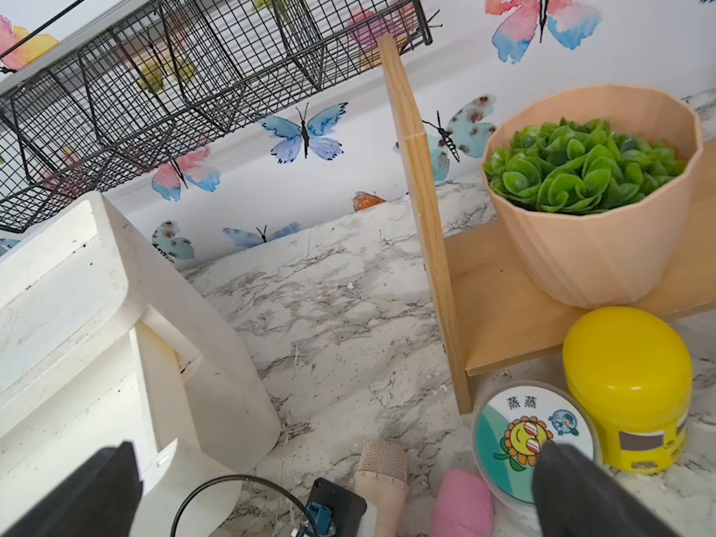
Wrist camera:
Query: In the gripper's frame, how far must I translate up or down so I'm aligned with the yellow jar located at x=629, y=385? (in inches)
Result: down: 4.7
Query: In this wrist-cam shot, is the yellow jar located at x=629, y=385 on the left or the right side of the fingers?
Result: right
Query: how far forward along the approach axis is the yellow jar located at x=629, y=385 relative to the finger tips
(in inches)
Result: 5.6
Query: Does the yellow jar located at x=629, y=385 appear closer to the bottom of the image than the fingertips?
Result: no
